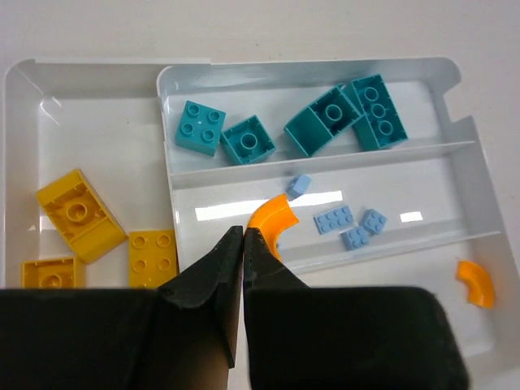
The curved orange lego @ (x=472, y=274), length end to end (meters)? 0.045
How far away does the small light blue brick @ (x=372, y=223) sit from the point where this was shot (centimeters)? 26.3
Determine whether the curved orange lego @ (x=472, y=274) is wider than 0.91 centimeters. yep
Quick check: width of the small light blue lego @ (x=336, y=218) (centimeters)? 1.6
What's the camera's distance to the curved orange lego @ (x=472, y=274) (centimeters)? 27.8
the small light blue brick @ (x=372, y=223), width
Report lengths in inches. 0.8
